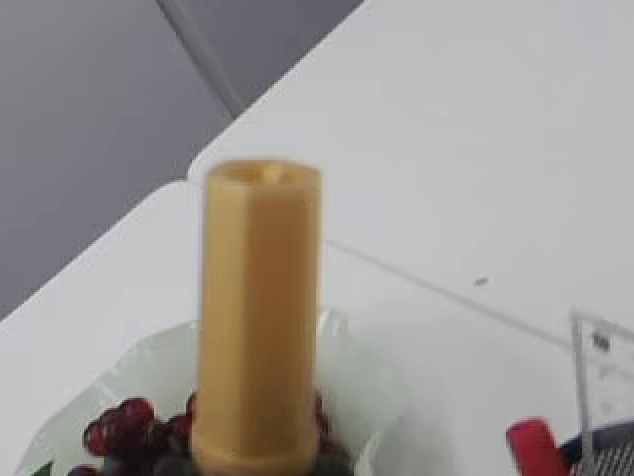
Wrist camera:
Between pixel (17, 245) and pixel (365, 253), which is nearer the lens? Pixel (365, 253).
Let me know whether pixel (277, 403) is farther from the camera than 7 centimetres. Yes.
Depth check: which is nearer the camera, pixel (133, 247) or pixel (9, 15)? Pixel (133, 247).
